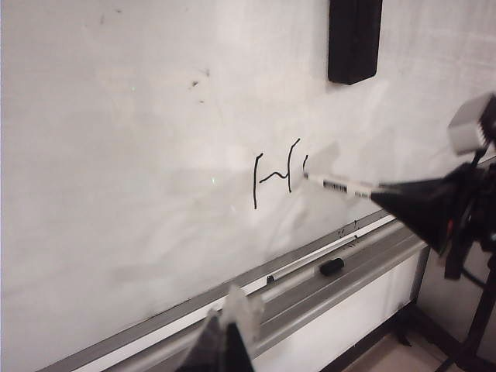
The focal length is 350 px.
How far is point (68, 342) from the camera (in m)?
0.309
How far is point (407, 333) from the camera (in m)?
1.568
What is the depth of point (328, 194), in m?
0.466
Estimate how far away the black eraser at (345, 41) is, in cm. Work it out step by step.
Physical span ≈ 5.3 cm
Endpoints: (327, 41), (378, 42)
Span in the image = sqrt((378 - 327)^2 + (42 - 41)^2) = 51 px
Depth = focal length * physical span / span in the image = 350 * 5.3 / 51 = 36.4 cm
